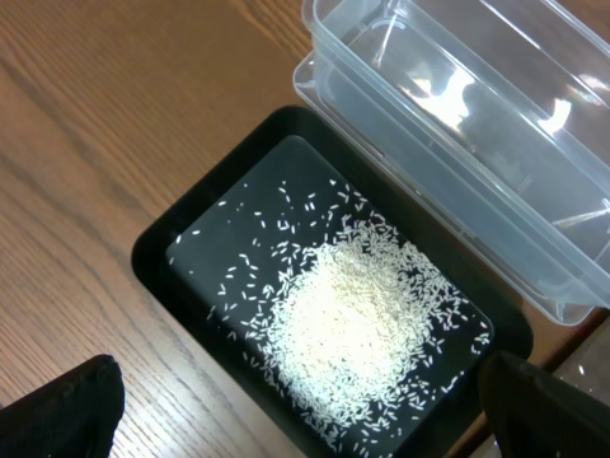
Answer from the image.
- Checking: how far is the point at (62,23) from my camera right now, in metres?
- 0.368 m
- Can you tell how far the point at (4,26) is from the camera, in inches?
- 14.4 in
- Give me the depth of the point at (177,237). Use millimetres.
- 340 mm
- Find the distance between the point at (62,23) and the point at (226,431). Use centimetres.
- 38.3 cm
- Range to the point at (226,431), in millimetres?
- 321 mm
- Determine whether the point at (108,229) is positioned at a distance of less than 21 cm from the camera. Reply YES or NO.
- NO
